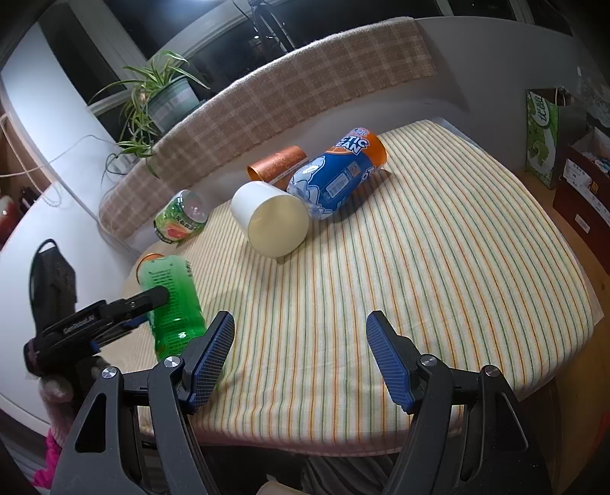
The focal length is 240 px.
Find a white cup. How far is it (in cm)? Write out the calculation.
Pixel: (272, 219)
Edges: (244, 234), (296, 197)
Size in pixels = √((296 − 244)² + (234 − 197)²) = 64 px
True size ≈ 6.7 cm
Depth = focal length × true size / size in pixels = 240 × 6.7 / 64 = 25.1 cm
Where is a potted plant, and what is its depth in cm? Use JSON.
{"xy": [162, 98], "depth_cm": 40.5}
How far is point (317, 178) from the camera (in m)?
0.241
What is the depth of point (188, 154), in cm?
41.8
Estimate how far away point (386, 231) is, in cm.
22.7
